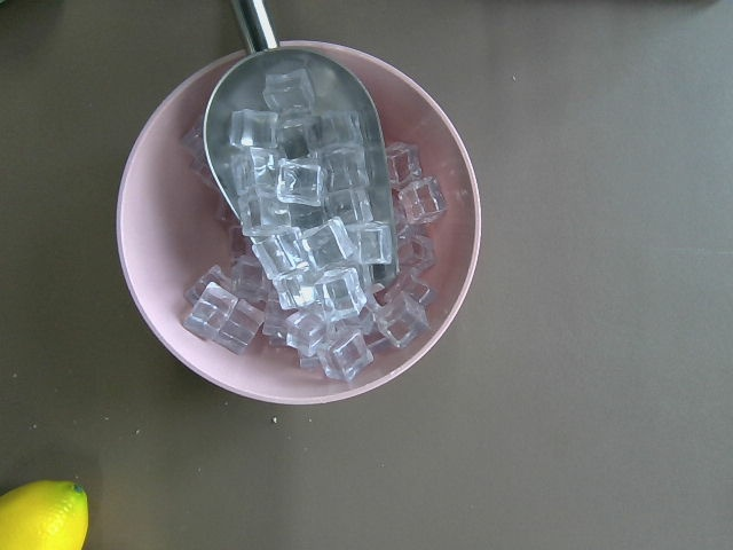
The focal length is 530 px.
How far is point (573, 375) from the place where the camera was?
38.8cm

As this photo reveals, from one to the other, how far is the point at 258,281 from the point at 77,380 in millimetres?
167

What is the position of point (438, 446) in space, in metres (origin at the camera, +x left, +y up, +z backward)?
(-0.051, -0.125, -0.384)

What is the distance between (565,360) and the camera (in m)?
0.388

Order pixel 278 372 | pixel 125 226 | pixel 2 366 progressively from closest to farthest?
1. pixel 125 226
2. pixel 278 372
3. pixel 2 366

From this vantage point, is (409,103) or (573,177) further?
(573,177)

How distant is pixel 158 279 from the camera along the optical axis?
311mm

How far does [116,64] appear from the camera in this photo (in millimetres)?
391

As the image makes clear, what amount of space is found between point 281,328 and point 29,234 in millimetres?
211

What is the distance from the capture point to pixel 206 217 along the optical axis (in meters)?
0.358

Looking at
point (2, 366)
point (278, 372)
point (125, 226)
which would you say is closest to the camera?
point (125, 226)

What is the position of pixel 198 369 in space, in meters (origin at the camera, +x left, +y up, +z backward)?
(0.092, -0.052, -0.288)

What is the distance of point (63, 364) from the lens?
0.382 m

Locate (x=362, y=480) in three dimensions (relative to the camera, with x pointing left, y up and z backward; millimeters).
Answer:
(4, -150, -382)

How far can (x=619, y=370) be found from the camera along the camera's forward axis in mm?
388

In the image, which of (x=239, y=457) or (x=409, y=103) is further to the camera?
(x=239, y=457)

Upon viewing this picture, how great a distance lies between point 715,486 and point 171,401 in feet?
1.318

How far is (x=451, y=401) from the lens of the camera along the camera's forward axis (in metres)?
0.385

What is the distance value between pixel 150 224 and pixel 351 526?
0.821ft

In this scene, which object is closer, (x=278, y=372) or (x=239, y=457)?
(x=278, y=372)

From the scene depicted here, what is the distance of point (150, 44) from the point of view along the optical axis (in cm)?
39.2

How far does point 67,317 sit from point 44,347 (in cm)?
2.7

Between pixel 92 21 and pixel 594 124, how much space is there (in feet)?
1.252
